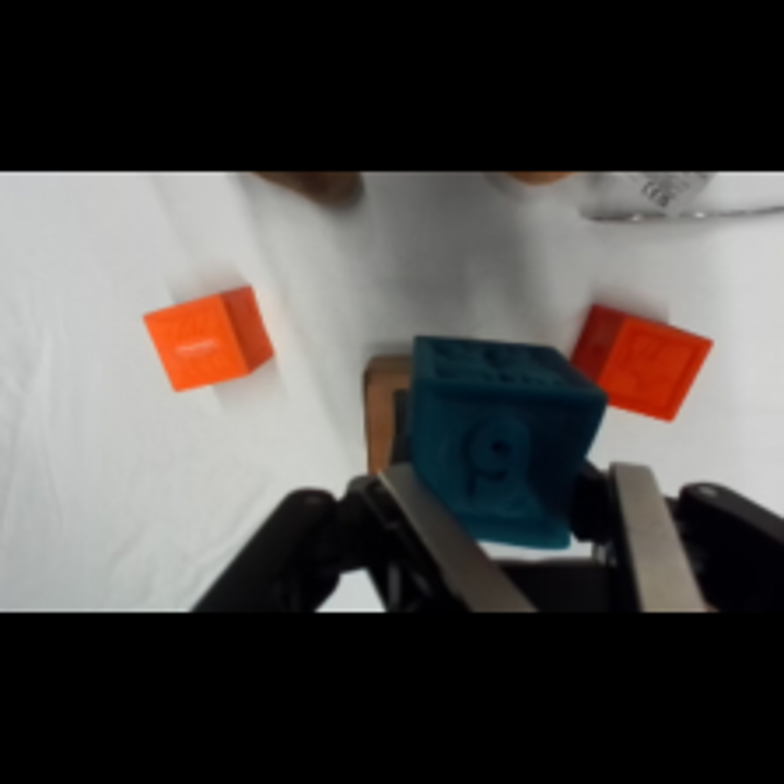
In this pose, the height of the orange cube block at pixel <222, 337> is 5.1 cm.
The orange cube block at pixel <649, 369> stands 4.6 cm high.
